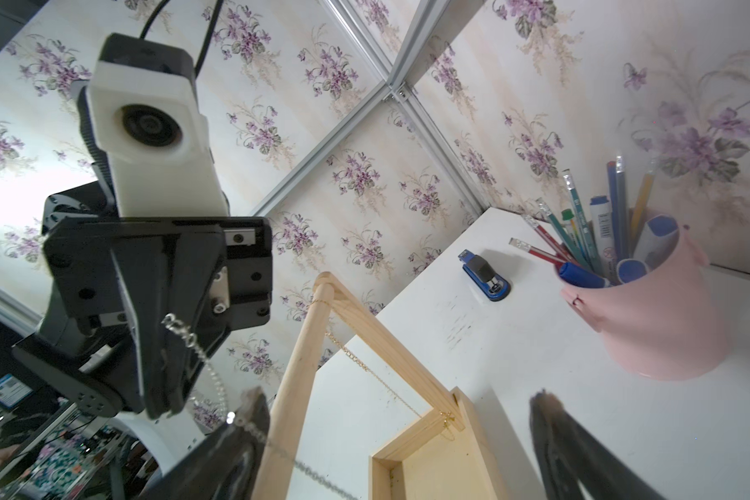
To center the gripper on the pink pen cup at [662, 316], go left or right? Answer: right
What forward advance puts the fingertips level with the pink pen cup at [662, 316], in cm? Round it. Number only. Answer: 11
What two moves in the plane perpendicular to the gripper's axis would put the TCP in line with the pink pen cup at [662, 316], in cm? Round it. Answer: right 20, down 5
